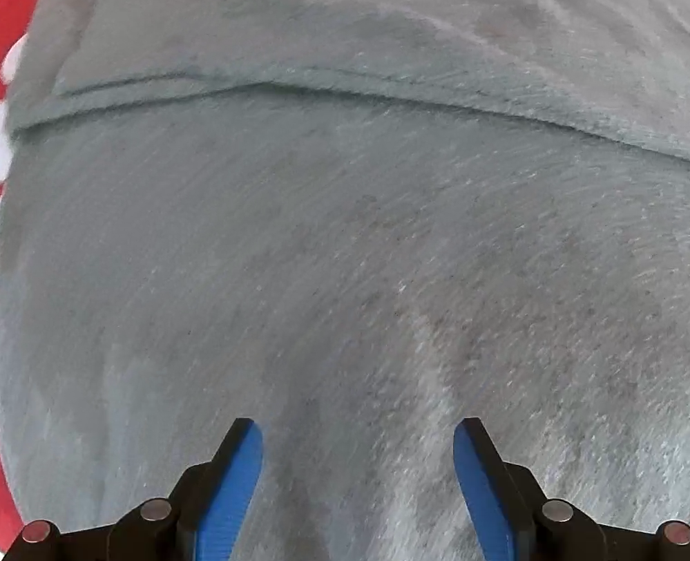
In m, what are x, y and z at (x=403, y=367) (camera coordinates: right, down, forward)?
(0.022, 0.032, 0.154)

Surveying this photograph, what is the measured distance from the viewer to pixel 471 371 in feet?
0.50

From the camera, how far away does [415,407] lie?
0.491 ft

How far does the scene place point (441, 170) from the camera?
0.18 m

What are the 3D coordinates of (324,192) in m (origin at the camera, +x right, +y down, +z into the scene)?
(-0.009, -0.039, 0.183)

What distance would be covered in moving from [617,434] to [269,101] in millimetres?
228

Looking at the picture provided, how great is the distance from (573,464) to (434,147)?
0.15 metres

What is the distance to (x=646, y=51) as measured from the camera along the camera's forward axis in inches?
7.93

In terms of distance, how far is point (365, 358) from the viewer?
6.23 inches

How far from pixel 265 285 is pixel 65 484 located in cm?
13.7

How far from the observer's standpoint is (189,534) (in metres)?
0.07

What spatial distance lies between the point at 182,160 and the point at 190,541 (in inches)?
6.88

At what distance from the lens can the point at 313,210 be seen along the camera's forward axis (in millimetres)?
180

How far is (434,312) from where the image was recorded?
0.16m

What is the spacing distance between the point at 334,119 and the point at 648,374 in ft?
0.62

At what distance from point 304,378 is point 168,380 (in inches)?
2.26

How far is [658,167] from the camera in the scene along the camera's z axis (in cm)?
19.0

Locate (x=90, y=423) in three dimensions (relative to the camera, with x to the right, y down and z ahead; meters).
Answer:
(-0.116, 0.062, 0.159)
